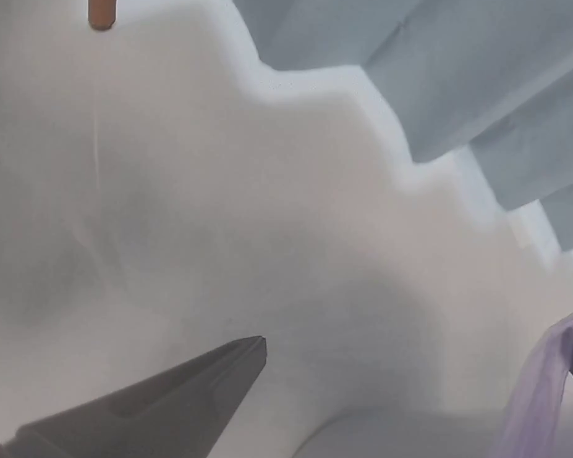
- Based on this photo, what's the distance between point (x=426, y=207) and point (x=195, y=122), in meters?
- Roughly 0.285m.
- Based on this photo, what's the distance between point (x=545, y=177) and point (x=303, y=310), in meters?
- Roughly 0.348m.
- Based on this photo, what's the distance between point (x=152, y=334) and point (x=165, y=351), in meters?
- Roughly 0.015m.
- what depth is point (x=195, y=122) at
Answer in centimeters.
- Roughly 29.6cm.
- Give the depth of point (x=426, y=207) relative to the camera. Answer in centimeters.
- Roughly 38.1cm.
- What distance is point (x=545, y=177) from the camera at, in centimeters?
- Roughly 32.0cm.
